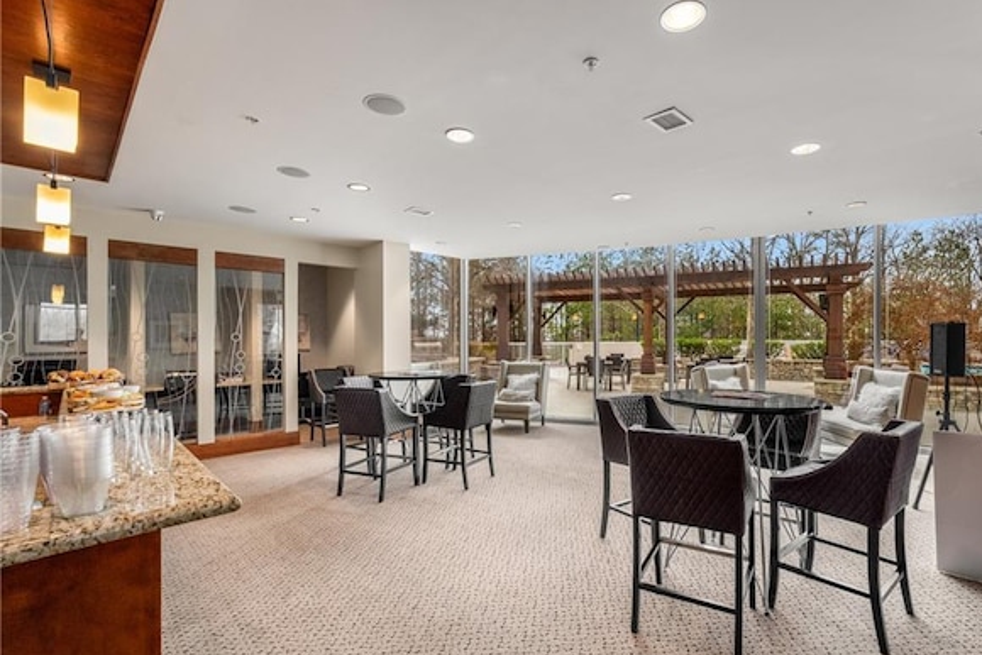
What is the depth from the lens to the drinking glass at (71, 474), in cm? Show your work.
Edges: (76, 420), (76, 517)
Real size across the line of sight ~ 23.5 cm
Size in the image = 517 - 420 = 97 px
Focal length ~ 520 px
Distance from the camera = focal length * real size / size in the image = 520 * 23.5 / 97 = 126.0 cm
